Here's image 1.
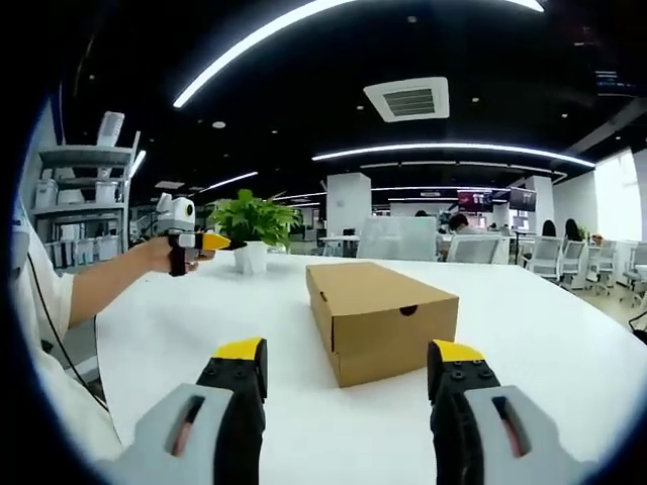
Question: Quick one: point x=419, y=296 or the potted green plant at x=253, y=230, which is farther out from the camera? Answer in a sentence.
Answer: Between the potted green plant at x=253, y=230 and point x=419, y=296, the one lying at greater depth is the potted green plant at x=253, y=230.

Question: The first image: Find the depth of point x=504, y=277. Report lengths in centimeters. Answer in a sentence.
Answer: Judging by eye, point x=504, y=277 is 61.8 cm from the camera.

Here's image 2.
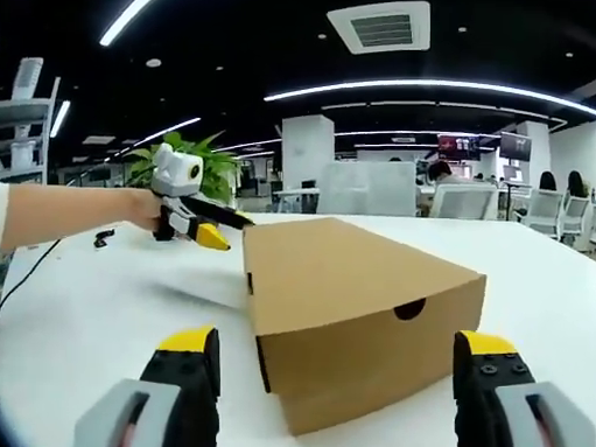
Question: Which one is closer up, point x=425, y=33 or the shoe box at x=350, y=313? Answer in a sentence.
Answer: Between point x=425, y=33 and the shoe box at x=350, y=313, the one that comes first in depth is the shoe box at x=350, y=313.

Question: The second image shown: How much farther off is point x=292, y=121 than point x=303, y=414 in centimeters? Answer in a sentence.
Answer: Measured from the camera, point x=292, y=121 sits behind point x=303, y=414 by 473.7 cm.

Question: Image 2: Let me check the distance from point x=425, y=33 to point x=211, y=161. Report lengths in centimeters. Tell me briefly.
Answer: Straight-line distance, point x=425, y=33 to point x=211, y=161: 255.6 cm.

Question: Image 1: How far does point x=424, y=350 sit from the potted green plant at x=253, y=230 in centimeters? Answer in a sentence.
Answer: Measured in 3D, the distance from the potted green plant at x=253, y=230 to point x=424, y=350 is 71.3 cm.

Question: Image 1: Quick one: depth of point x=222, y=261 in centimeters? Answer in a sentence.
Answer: The image puts point x=222, y=261 at a depth of 108.2 cm.

